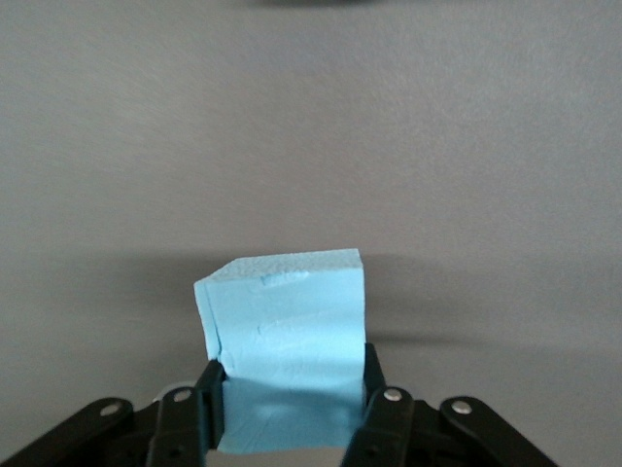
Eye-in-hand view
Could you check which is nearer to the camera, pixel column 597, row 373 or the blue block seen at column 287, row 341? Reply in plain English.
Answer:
Of the two, pixel column 597, row 373 and the blue block seen at column 287, row 341, the one nearest the camera is the blue block seen at column 287, row 341.
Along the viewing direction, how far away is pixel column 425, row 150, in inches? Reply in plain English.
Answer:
In camera coordinates, pixel column 425, row 150 has a depth of 8.0in.
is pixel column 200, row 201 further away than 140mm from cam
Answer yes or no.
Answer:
yes
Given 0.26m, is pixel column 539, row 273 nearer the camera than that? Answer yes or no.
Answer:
yes
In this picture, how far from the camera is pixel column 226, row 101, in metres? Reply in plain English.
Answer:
The z-distance from the camera to pixel column 226, row 101 is 0.205m.
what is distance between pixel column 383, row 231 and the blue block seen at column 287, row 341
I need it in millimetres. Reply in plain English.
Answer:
The real-world distance between pixel column 383, row 231 and the blue block seen at column 287, row 341 is approximately 103mm.
